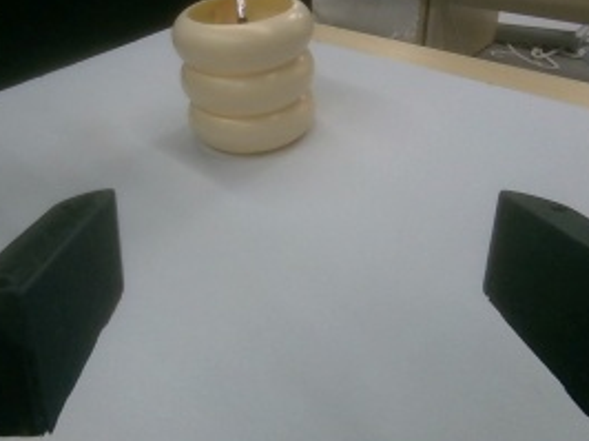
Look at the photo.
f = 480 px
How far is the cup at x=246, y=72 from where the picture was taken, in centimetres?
roughly 32.6 centimetres
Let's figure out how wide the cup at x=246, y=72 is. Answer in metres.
roughly 0.095 metres
